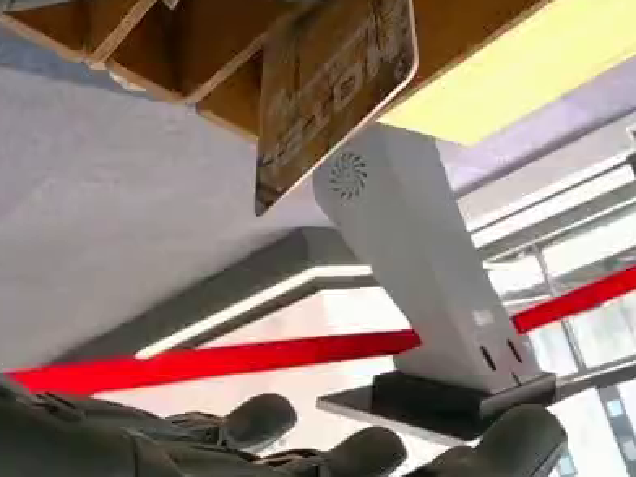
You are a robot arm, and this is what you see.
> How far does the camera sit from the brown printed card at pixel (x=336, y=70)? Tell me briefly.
The z-distance from the camera to the brown printed card at pixel (x=336, y=70) is 0.14m.
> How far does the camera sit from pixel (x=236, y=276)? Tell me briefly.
The z-distance from the camera to pixel (x=236, y=276) is 3.67m.
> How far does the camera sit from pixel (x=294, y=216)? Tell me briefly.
The z-distance from the camera to pixel (x=294, y=216) is 3.43m.
